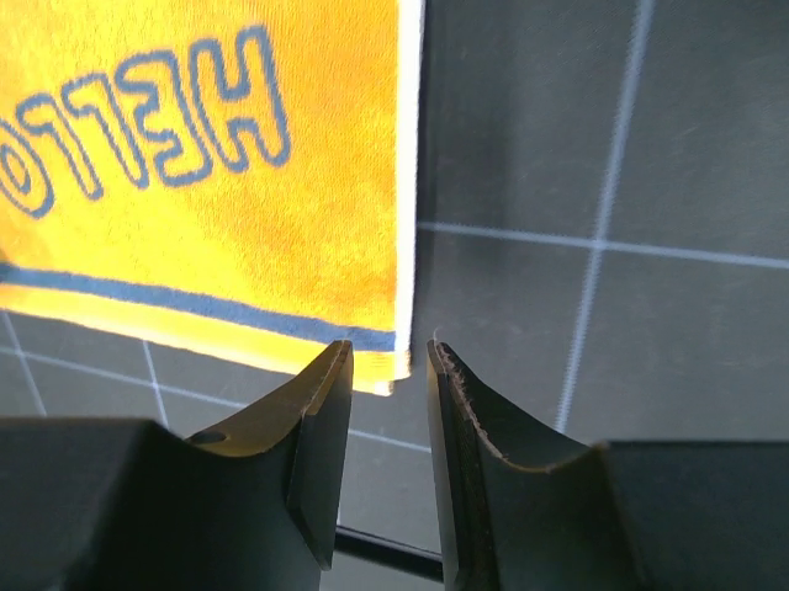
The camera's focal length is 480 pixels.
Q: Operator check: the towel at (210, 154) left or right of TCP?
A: Left.
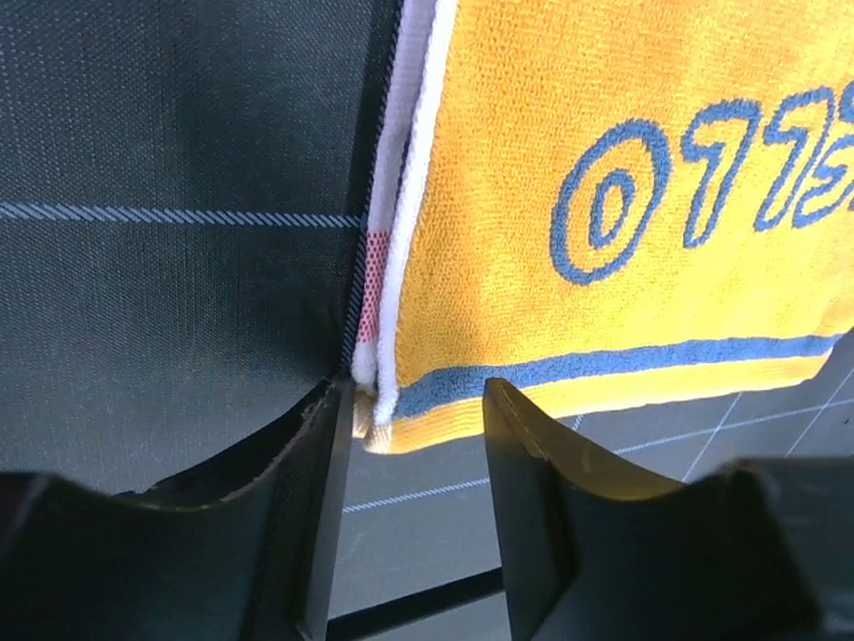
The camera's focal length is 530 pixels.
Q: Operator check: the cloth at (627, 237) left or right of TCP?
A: Right.
